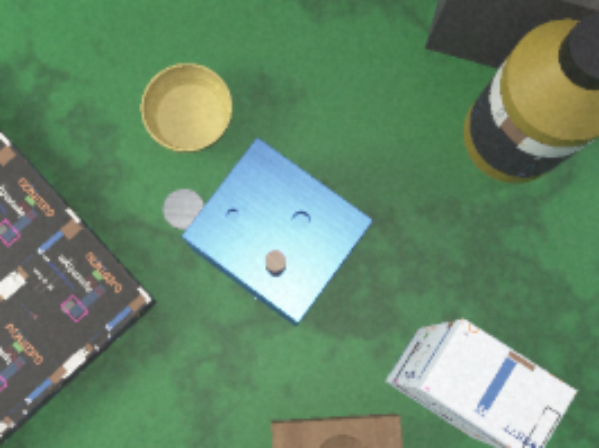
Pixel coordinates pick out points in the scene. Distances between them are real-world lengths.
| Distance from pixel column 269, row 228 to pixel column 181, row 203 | 77 millimeters |
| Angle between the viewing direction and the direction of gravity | 10 degrees |
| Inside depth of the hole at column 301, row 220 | 9 millimeters |
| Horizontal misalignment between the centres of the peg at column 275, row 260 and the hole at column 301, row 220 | 27 millimeters |
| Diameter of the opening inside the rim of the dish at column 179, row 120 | 48 millimeters |
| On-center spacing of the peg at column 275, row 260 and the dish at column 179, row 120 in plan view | 106 millimeters |
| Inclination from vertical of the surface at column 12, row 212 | 90 degrees |
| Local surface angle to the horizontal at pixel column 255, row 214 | 0 degrees |
